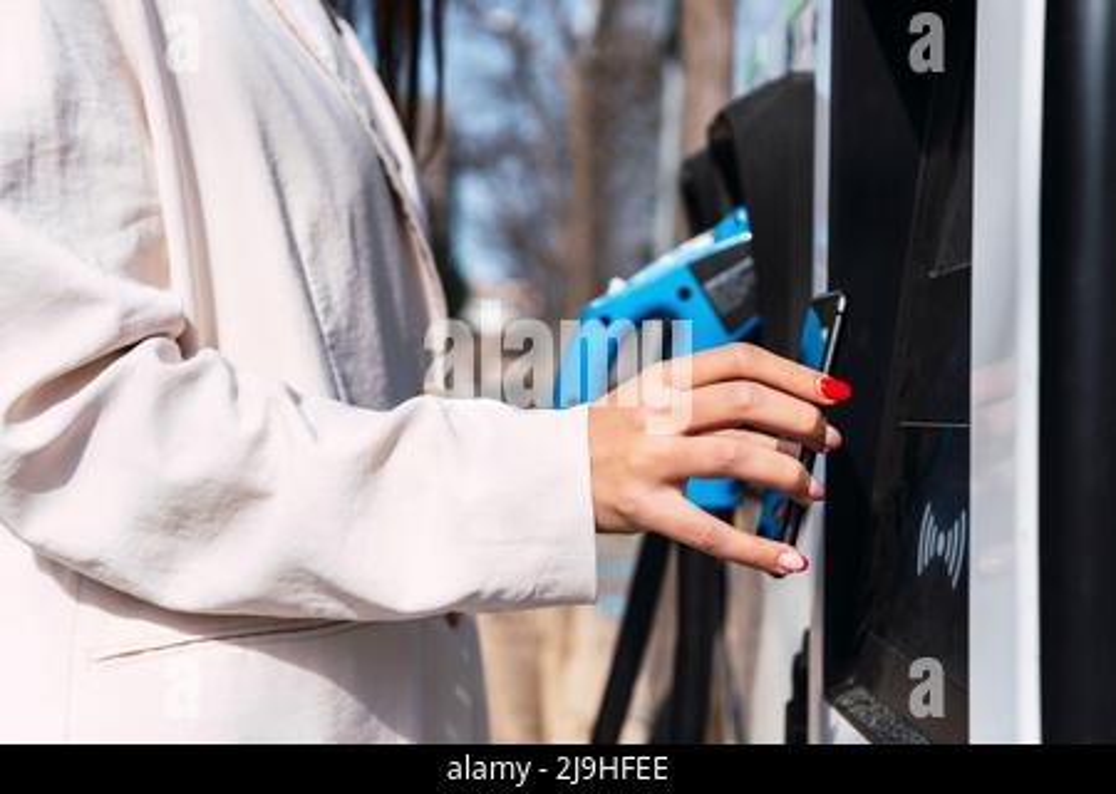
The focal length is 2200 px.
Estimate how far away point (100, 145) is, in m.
1.29
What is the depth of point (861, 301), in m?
1.42
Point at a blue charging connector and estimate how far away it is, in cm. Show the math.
Position in the image: (685, 301)
Endpoints: (586, 403), (745, 212)
Span in pixels = sqrt((745 - 586)^2 + (403 - 212)^2) = 249 px
Physical span ≈ 19.0 cm
Distance from the camera = focal length * physical span / span in pixels = 2200 * 19.0 / 249 = 167.9 cm
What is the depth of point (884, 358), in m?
1.41
